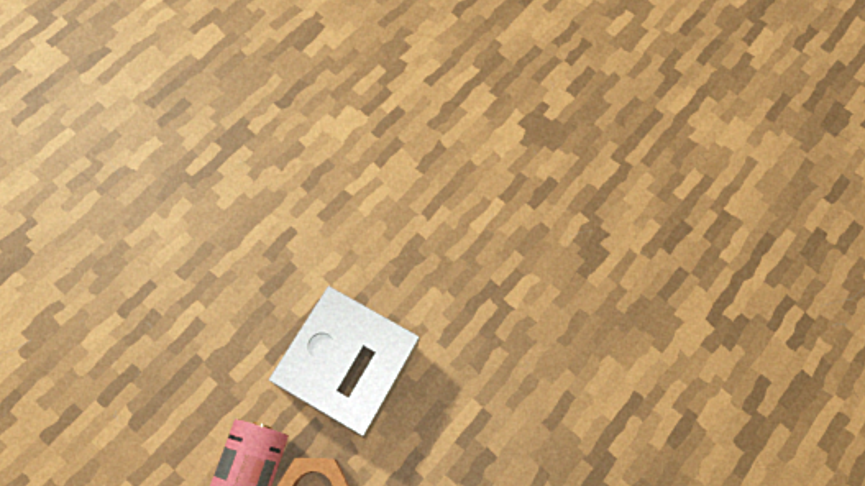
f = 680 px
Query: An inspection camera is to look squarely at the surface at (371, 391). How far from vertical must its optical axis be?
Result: 0 degrees.
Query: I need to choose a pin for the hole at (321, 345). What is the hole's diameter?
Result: 16 mm.
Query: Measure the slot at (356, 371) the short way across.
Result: 9 mm.
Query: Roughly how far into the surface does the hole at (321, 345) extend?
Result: 4 mm.
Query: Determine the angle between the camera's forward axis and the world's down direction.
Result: 19 degrees.
